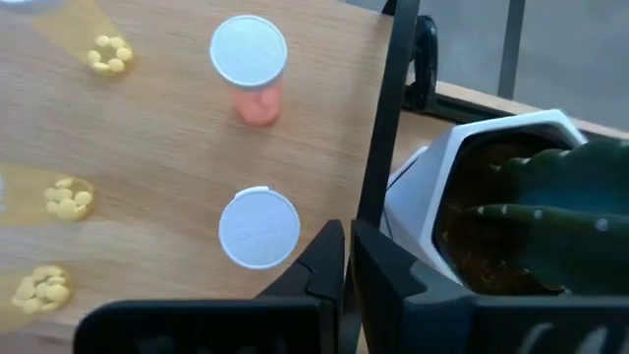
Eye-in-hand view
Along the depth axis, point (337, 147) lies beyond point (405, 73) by 2.7 cm.
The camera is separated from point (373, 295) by 7.6 cm.
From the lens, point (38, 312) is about 14.5 cm away.
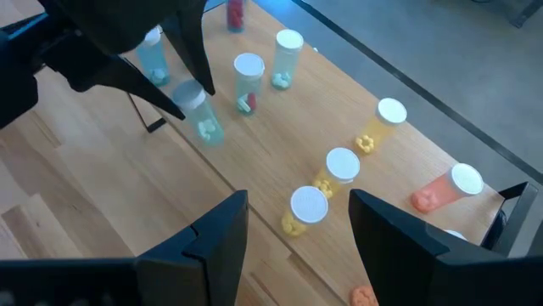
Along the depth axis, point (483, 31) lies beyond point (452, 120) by 47.5 cm.
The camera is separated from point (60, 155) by 38.8 cm.
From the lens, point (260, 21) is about 36.1 cm away.
